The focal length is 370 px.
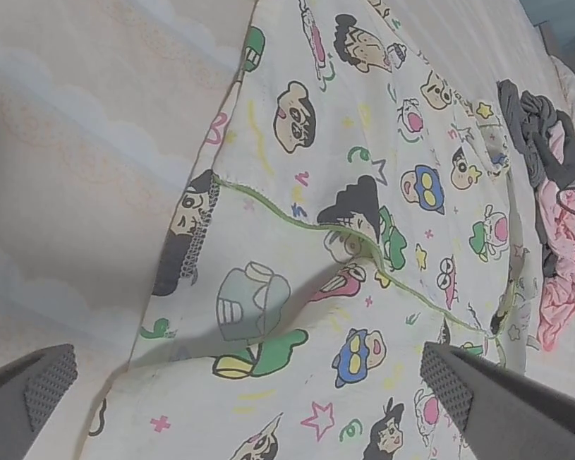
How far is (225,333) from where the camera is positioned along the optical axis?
175mm

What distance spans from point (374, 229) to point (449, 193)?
179 mm

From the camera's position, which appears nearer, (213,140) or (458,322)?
(213,140)

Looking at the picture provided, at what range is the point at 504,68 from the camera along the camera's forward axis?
0.631 meters

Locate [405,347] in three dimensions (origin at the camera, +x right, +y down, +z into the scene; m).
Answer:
(0.091, 0.092, 0.278)

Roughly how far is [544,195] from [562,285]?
17.7cm

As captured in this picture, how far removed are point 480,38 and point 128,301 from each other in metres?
0.669

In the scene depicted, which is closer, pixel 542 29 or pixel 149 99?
pixel 149 99

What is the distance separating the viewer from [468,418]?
7.8 centimetres

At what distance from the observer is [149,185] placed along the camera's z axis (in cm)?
15.8

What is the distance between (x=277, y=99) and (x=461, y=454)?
0.406 m

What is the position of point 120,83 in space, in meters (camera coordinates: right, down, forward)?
(-0.078, -0.067, 0.150)

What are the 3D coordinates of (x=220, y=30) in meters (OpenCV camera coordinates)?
(-0.038, -0.116, 0.192)

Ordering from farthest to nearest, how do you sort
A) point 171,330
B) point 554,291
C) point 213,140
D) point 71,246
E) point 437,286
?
point 554,291, point 437,286, point 213,140, point 171,330, point 71,246

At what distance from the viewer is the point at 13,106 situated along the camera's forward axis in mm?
117

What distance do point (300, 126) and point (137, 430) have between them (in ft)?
0.609

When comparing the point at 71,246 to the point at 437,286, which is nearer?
the point at 71,246

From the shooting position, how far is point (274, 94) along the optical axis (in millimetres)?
209

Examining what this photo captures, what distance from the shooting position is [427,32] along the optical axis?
1.265 ft

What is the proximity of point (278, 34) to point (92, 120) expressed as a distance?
13.7 cm

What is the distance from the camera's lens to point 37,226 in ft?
0.406

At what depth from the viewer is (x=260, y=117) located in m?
0.201

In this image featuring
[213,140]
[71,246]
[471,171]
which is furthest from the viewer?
[471,171]
